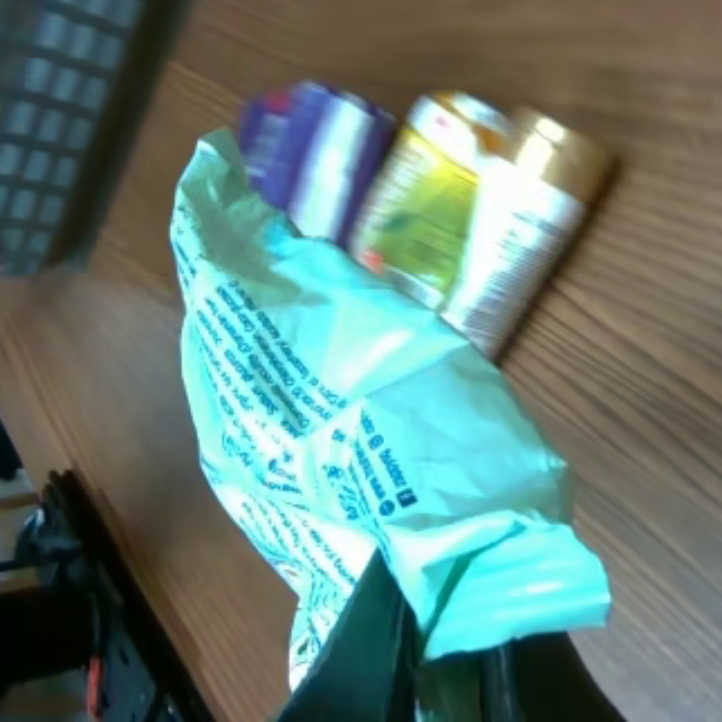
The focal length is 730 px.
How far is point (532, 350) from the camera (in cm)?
35.9
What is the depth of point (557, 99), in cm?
36.9
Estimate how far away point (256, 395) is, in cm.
11.6
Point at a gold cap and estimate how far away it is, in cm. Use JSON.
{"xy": [557, 158], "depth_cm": 31.5}
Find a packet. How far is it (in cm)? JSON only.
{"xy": [377, 454], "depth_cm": 9.5}
